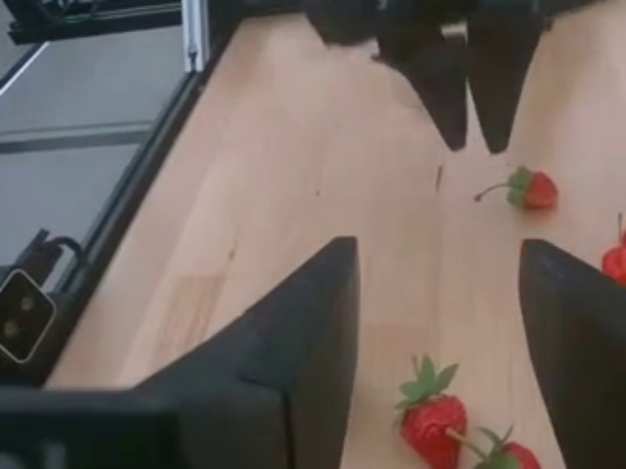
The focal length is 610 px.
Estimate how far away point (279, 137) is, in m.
0.519
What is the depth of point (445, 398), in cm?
29.0
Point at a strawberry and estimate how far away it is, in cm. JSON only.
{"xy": [434, 419], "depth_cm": 28.0}
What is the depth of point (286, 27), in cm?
67.5
